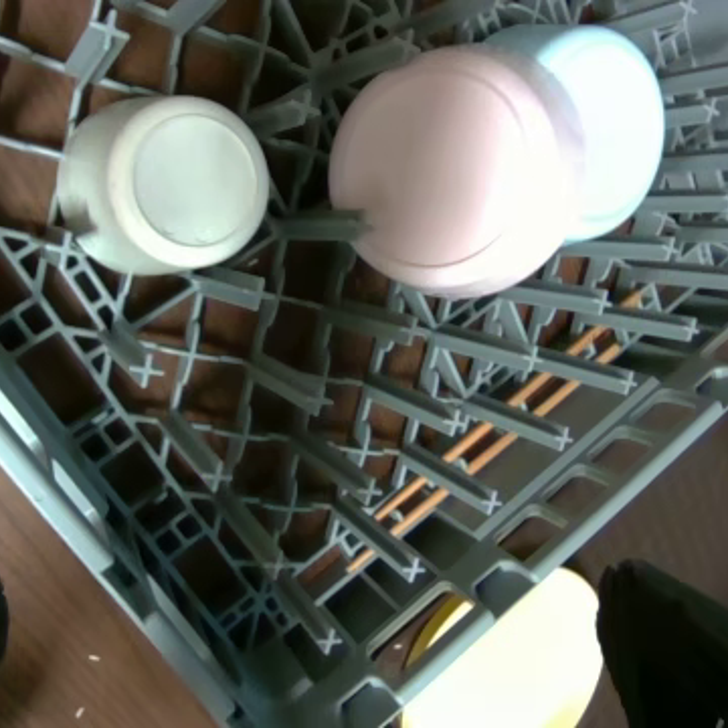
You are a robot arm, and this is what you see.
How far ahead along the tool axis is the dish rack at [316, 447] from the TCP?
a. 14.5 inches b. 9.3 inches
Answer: b
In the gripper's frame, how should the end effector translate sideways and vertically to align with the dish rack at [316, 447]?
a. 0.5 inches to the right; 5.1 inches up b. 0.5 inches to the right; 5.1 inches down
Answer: b
